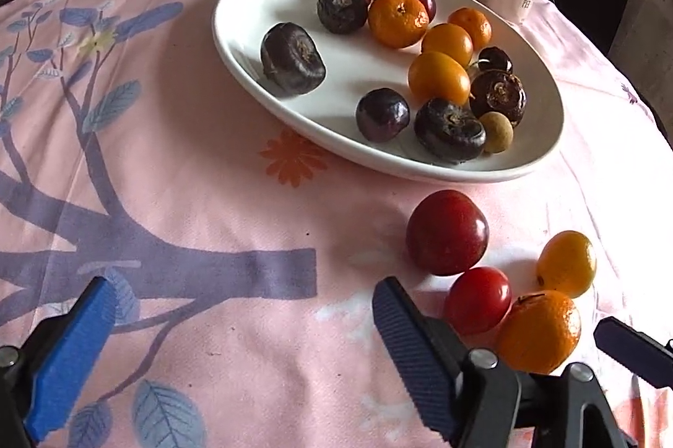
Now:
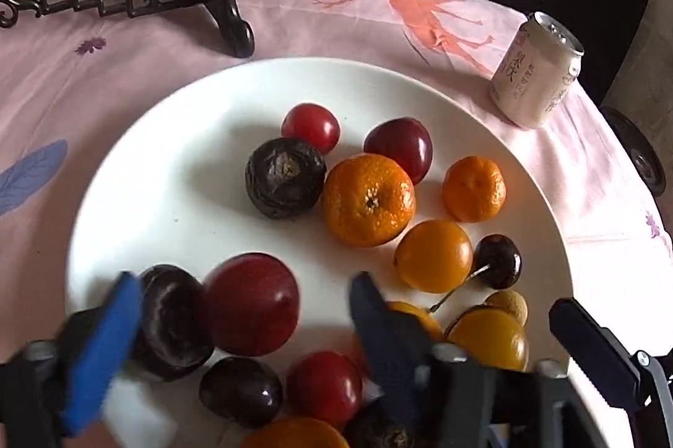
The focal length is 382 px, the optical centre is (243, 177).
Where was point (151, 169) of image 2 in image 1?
[254, 3]
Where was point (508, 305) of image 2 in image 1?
[505, 76]
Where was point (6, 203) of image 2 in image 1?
[139, 31]
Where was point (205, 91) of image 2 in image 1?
out of view
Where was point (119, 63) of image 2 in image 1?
out of view
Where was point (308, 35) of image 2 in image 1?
out of view
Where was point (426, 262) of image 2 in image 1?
[441, 42]
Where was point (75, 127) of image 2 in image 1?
out of view
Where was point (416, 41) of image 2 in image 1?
out of view
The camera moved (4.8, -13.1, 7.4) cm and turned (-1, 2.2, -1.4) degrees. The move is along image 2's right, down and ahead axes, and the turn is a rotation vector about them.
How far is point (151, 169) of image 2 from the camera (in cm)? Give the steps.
Same point in image 1: (254, 3)
Lens distortion: too large to triangulate
Estimated depth ~ 18.9 cm
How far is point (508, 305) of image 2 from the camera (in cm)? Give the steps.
Same point in image 1: (505, 76)
Lens distortion: too large to triangulate
Estimated depth ~ 14.3 cm
